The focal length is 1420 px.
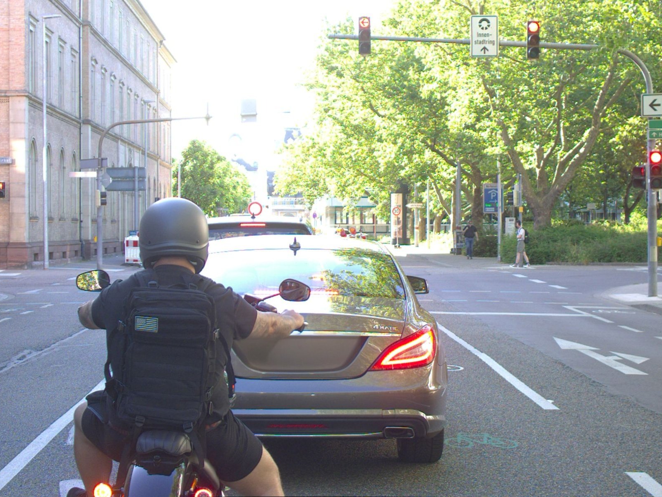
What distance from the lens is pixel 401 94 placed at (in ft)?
232

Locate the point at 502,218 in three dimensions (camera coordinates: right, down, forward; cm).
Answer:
(878, -152, 7268)

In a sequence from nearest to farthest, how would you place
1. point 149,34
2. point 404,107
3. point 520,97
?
point 520,97
point 404,107
point 149,34

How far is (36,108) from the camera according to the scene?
4806 centimetres

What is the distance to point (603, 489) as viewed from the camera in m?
8.29

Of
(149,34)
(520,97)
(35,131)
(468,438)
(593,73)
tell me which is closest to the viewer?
(468,438)

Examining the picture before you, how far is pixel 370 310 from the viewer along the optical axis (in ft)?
27.2

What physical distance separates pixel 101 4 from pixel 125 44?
279 inches

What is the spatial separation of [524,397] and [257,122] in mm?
39896

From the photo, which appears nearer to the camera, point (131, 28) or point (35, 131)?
point (35, 131)

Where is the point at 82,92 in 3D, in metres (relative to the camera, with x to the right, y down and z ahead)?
(-10.16, -6.31, 57.81)

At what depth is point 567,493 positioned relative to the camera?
8.21 metres

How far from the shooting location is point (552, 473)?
887 cm

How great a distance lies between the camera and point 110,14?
6388cm

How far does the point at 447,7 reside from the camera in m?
52.9

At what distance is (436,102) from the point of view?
71437 mm

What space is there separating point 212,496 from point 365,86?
73.8 meters

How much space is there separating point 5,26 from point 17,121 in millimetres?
3239

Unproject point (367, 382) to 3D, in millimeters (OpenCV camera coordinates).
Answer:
(204, 741, 7935)

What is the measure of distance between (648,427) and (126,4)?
61206 millimetres

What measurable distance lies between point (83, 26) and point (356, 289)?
168ft

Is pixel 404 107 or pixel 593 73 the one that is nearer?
pixel 593 73

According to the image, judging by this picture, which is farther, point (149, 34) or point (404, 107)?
point (149, 34)
